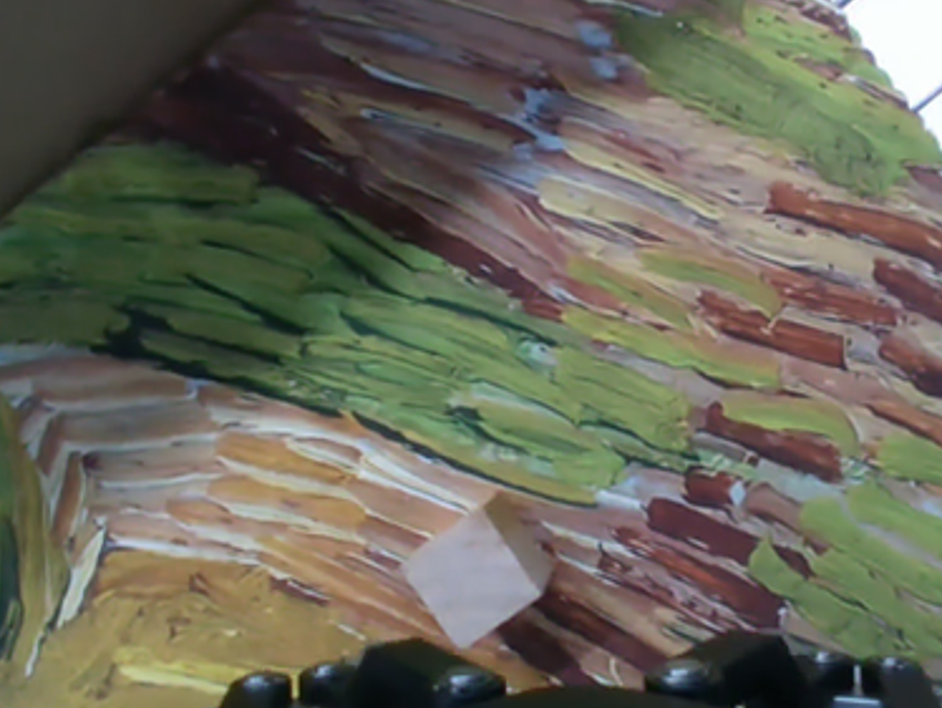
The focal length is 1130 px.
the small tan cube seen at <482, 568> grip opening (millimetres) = 39
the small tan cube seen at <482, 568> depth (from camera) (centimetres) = 33
